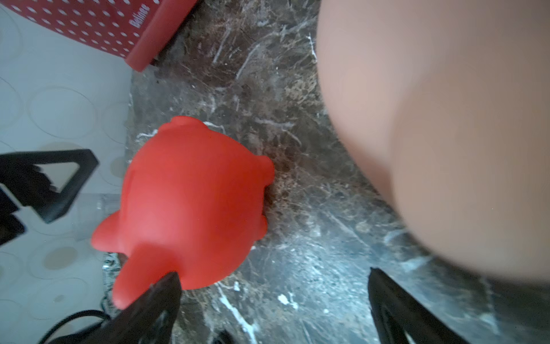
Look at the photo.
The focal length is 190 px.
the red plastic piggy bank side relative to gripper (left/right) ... Left.
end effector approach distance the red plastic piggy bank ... 2.4 cm.
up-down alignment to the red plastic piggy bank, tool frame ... Up by 1.2 cm.
